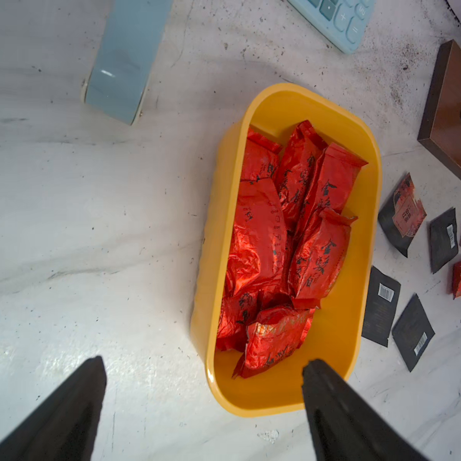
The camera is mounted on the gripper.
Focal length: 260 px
Please report the distance between the lens and the storage box at (339,350). A rough figure will do. Reply in plain English.
Answer: Looking through the camera, the storage box at (339,350) is about 26 centimetres away.
Please say if the storage box at (339,350) is on the left or right of the tool. Reply in plain English.
Answer: To grasp the storage box at (339,350), the jaws have to slide right.
